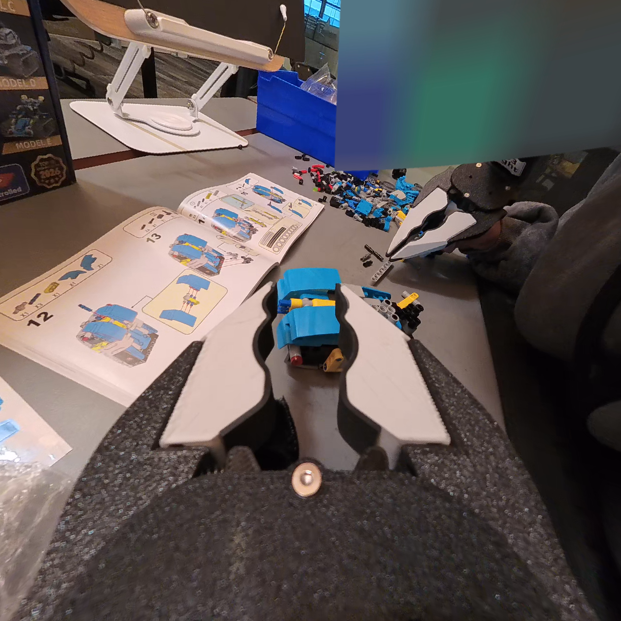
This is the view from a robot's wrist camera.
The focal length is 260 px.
Of the two, the dark box near (30, 101) and the white stand near (157, 131), which is closest to the camera?
the dark box
Given 42 in, is the blue bin near (295, 111) nearer the camera than that? (yes/no)
yes
I want to know how far the grey table near (443, 336) is from the camera.
approximately 11.5 in
Is it the beam near (381, 270) or the open instruction booklet near (134, 285) that's closer to the camera?
the open instruction booklet
Estimate the camera's range to the surface at (348, 356).
approximately 4.3 in
How far does the camera sit from the surface at (497, 307)?
approximately 13.6 in
How far is the dark box near (30, 101) to the white stand near (157, 131)?
approximately 9.2 in
The surface at (535, 491) closer than 5 in to the lens? (yes/no)
yes
